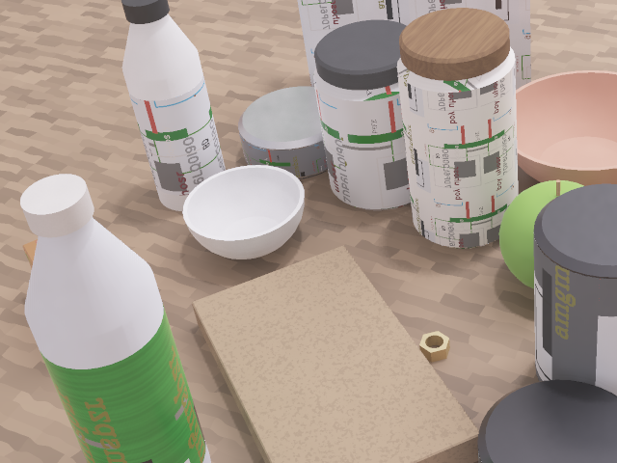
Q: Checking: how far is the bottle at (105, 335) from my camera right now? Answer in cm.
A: 48.3 cm
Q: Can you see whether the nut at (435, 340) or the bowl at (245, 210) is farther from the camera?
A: The bowl
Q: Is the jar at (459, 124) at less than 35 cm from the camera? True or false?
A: False
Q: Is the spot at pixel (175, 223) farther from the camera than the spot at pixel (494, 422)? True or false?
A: True
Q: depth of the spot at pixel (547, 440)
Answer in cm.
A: 52.6 cm
